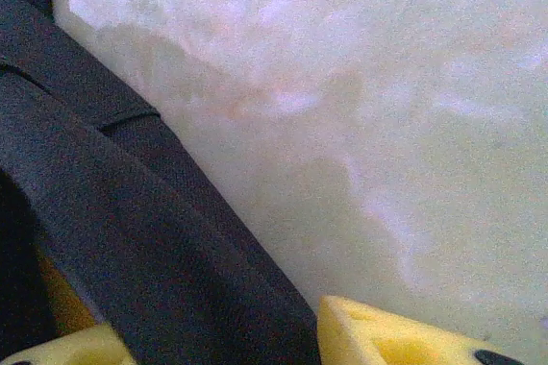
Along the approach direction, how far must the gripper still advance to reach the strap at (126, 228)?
I'd say 0.3in.

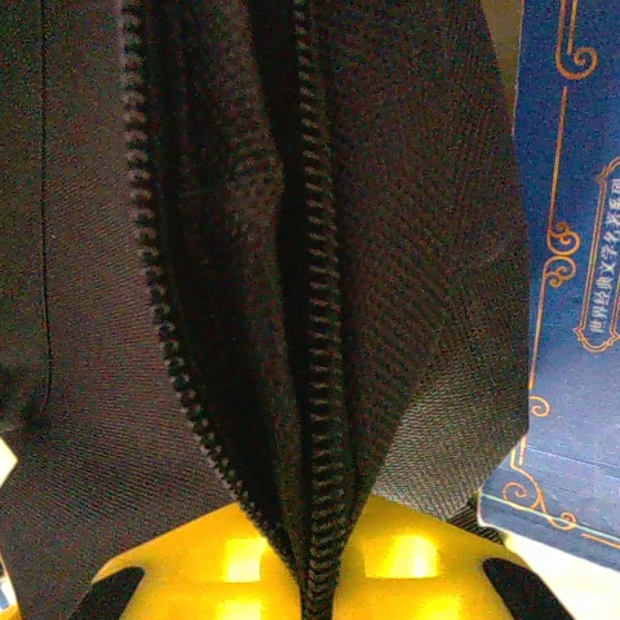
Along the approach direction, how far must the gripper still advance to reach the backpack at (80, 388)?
I'd say 4.3in.

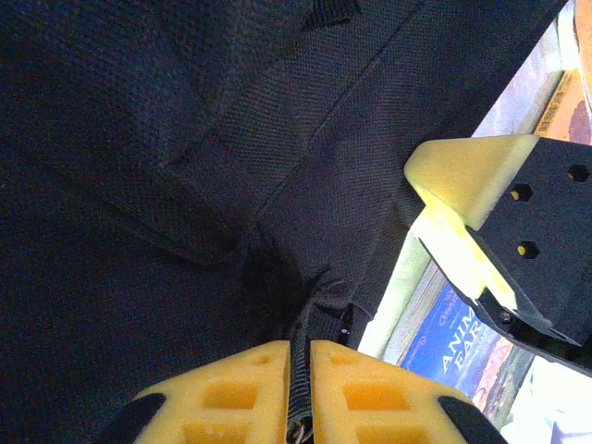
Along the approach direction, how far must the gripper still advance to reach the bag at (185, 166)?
I'd say 0.5in.

